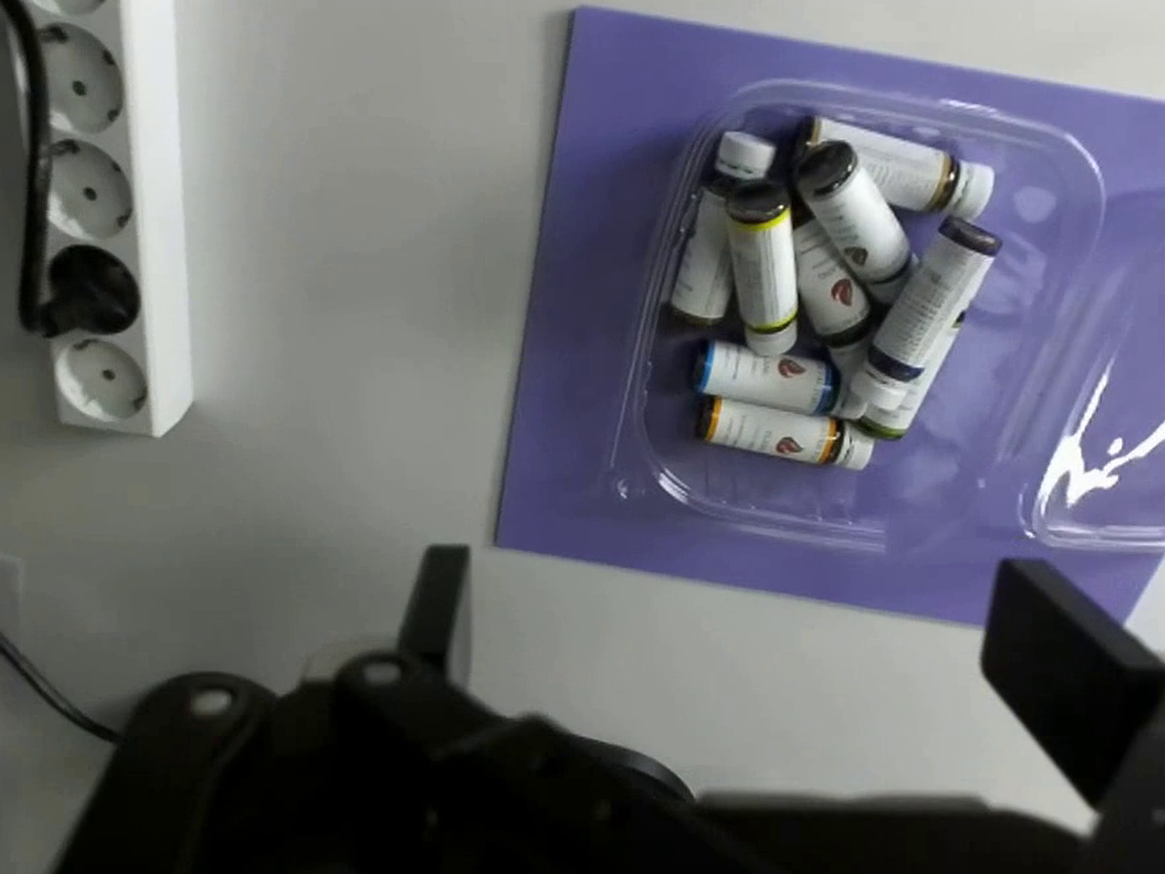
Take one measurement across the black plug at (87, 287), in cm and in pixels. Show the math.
Real span: about 3.6 cm
Edge pixels: (86, 244), (90, 332)
Span in pixels = sqrt((90 - 86)^2 + (332 - 244)^2) = 88 px
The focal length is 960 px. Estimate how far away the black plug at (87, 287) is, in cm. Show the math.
Distance from the camera = focal length * real span / span in pixels = 960 * 3.6 / 88 = 39.3 cm
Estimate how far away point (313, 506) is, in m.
0.50
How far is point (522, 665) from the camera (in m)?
0.55
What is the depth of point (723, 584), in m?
0.51
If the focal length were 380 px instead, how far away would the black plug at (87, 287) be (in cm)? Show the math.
Distance from the camera = focal length * real span / span in pixels = 380 * 3.6 / 88 = 15.5 cm
